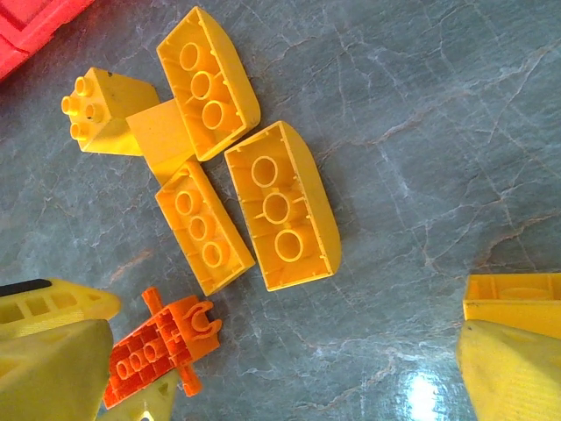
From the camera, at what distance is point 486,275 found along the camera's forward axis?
12.1cm

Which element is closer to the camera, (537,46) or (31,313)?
(537,46)

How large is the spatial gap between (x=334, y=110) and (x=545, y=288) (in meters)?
0.100

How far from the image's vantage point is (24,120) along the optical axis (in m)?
0.293

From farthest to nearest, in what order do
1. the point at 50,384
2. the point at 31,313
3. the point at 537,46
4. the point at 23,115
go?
1. the point at 23,115
2. the point at 31,313
3. the point at 537,46
4. the point at 50,384

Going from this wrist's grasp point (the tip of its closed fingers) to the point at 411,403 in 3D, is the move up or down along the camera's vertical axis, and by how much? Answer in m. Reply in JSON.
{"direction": "down", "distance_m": 0.045}

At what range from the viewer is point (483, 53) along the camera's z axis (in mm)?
119

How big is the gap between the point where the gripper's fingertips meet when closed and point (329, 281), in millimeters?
65

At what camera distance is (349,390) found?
0.153 metres

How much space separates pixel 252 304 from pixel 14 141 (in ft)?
0.924

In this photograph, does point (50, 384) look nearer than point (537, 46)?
Yes

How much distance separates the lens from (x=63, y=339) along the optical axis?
7.7 cm

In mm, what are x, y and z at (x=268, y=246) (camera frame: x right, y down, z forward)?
(-7, 17, 146)

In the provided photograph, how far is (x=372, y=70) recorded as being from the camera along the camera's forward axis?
0.139 m

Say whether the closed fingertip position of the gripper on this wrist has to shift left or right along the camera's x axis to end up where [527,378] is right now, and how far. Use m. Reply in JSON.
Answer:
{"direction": "right", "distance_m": 0.048}

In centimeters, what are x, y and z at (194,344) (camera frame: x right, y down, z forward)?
(-4.6, 7.1, 17.6)

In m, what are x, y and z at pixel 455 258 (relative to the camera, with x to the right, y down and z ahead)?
(0.064, 0.019, 0.128)

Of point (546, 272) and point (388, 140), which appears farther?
point (388, 140)

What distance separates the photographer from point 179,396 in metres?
0.213

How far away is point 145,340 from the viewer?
0.195 meters

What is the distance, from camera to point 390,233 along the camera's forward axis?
139mm

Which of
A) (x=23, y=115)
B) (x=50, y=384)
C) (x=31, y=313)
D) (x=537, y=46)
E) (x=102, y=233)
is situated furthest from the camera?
(x=23, y=115)

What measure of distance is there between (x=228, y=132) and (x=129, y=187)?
0.104 m

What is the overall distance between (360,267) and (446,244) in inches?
1.41

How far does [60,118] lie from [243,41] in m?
0.179

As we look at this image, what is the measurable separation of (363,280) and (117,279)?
0.178 metres

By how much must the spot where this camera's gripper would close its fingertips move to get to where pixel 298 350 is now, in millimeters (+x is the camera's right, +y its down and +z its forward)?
(7, 34, 72)
